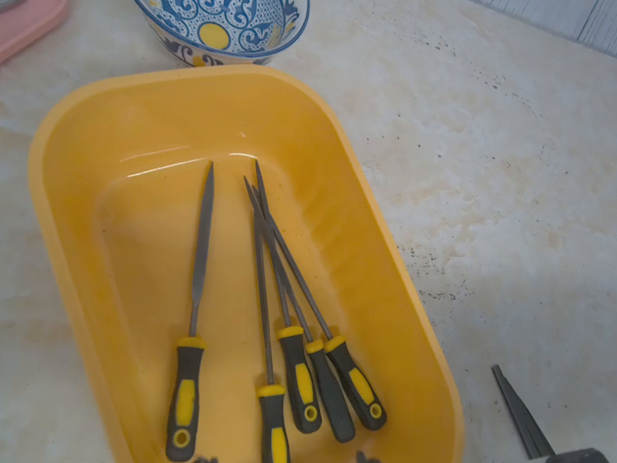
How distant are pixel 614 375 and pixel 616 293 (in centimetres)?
8.7

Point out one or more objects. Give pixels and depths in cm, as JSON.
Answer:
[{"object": "storage box", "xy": [82, 223], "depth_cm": 18.3}]

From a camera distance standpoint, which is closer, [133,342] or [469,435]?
[133,342]

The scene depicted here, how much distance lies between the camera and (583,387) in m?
0.335

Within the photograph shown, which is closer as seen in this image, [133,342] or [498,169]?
[133,342]

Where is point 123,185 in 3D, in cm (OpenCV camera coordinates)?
(-11.7, -2.7, 21.0)

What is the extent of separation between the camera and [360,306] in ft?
0.741

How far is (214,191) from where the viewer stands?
9.28 inches

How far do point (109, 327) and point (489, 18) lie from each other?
531mm

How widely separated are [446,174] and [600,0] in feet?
1.291

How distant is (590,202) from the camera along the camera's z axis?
439 millimetres

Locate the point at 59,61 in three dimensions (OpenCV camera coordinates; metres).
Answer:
(-0.164, -0.104, 0.222)

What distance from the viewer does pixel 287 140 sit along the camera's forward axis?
245 mm

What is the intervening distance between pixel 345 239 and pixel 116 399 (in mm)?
153

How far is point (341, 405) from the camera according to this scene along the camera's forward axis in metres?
0.207

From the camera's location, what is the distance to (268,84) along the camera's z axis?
21.7cm

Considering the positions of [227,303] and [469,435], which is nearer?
[227,303]

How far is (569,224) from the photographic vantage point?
1.339ft
